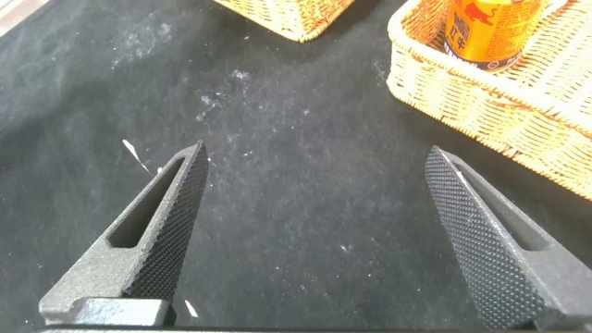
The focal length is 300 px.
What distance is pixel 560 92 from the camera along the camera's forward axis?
0.820ft

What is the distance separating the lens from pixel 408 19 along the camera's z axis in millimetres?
253

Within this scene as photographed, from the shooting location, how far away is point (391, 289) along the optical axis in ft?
0.717

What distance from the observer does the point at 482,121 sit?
0.233 metres

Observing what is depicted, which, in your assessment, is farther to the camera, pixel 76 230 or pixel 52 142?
pixel 52 142

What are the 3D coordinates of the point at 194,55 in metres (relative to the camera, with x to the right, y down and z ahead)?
(-0.133, -0.154, 0.403)

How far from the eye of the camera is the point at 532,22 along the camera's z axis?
229 millimetres

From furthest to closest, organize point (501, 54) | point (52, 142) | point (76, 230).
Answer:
point (52, 142)
point (76, 230)
point (501, 54)

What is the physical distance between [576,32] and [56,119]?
605 mm

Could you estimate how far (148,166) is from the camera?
1.095ft

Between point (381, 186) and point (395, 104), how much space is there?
0.087 meters

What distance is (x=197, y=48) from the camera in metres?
0.408

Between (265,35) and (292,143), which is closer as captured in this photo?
(292,143)

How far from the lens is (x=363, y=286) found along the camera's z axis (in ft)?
0.737

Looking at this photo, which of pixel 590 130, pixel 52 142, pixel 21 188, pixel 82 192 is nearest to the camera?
pixel 590 130

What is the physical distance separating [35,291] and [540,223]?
1.485ft

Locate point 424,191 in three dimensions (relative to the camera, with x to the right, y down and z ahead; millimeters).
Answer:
(106, 18, 244)

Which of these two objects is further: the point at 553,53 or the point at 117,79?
the point at 117,79

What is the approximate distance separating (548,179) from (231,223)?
0.848 ft

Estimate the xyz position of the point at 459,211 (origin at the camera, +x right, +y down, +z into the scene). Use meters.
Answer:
(0.058, 0.015, 0.105)

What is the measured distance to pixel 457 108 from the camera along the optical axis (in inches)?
9.56

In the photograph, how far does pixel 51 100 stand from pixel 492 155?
1.846 ft

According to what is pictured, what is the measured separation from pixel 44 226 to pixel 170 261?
1.122ft
